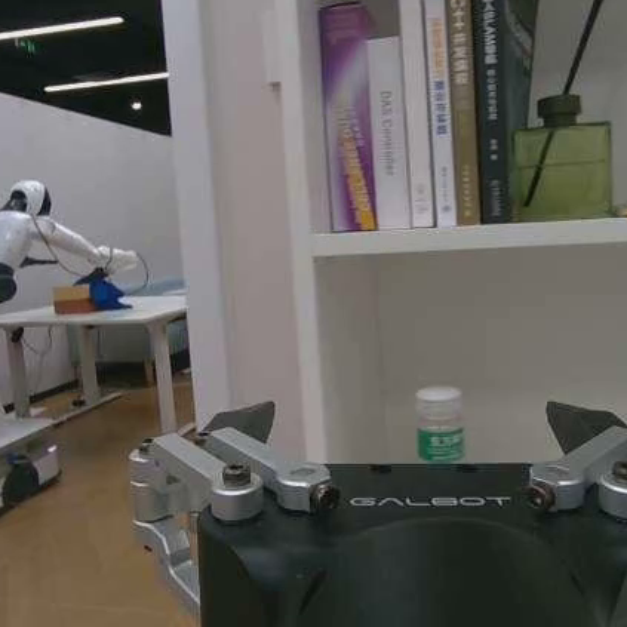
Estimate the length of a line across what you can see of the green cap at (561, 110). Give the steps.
Real size ≈ 3.8 cm
Edge pixels: (538, 110), (580, 110)
Apparent size = 580 - 538 = 42 px
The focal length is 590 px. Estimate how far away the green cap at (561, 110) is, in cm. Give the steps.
Depth = focal length * real size / apparent size = 590 * 3.8 / 42 = 53.4 cm
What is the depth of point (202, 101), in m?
0.747
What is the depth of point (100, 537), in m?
2.156
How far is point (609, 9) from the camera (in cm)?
63.9
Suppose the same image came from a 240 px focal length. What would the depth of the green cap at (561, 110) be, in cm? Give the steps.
Depth = focal length * real size / apparent size = 240 * 3.8 / 42 = 21.7 cm
